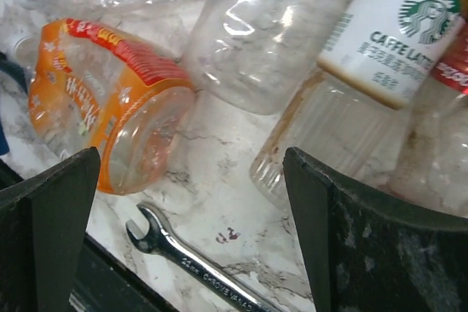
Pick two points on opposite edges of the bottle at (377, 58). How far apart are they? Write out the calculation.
Physical size ~ 4.9 cm
Opposite edges: (335, 29), (419, 87)
Size in the image = sqrt((419 - 335)**2 + (87 - 29)**2) = 102 px
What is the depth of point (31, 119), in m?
0.305
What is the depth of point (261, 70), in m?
0.181
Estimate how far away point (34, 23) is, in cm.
38.0
